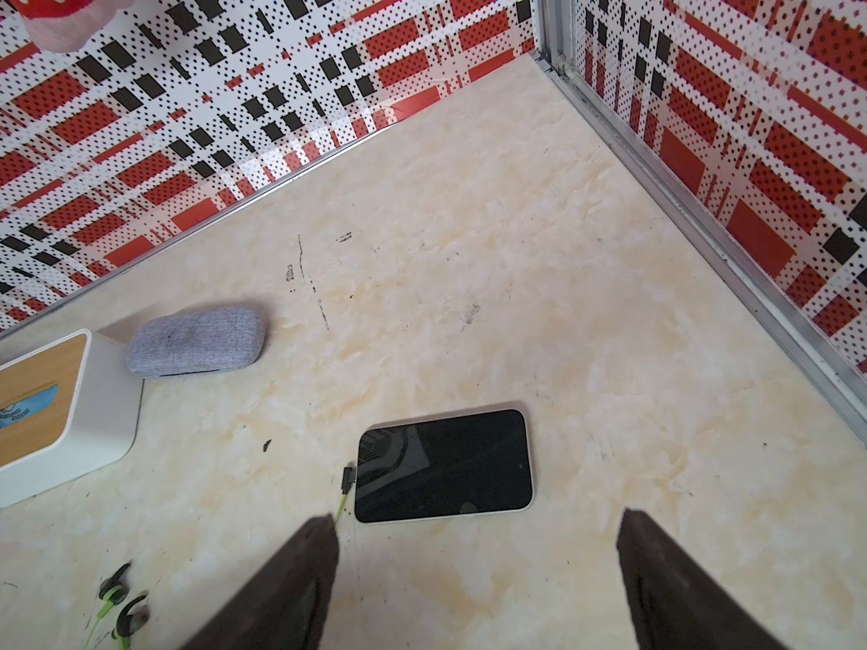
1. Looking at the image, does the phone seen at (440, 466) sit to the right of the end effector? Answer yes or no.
No
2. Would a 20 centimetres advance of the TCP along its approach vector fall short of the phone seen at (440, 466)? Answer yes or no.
No
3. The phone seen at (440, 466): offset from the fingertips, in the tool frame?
Left by 2.8 centimetres, then down by 13.8 centimetres, then forward by 16.5 centimetres
